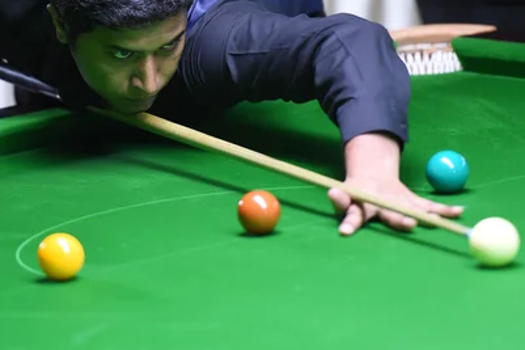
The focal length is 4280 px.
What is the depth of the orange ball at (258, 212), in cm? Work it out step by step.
Endpoints: (258, 190), (258, 235)
Actual size ≈ 5.4 cm
Size in the image = 235 - 190 = 45 px
Distance = focal length × actual size / size in the image = 4280 × 5.4 / 45 = 513.6 cm
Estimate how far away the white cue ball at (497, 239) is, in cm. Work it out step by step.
Endpoints: (468, 241), (520, 241)
Actual size ≈ 6.0 cm
Size in the image = 520 - 468 = 52 px
Distance = focal length × actual size / size in the image = 4280 × 6.0 / 52 = 493.8 cm
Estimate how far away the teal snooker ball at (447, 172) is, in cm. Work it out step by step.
Endpoints: (447, 150), (447, 194)
Actual size ≈ 5.4 cm
Size in the image = 194 - 150 = 44 px
Distance = focal length × actual size / size in the image = 4280 × 5.4 / 44 = 525.3 cm
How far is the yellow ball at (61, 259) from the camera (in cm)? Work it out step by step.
Endpoints: (61, 232), (61, 281)
Actual size ≈ 5.7 cm
Size in the image = 281 - 232 = 49 px
Distance = focal length × actual size / size in the image = 4280 × 5.7 / 49 = 497.9 cm
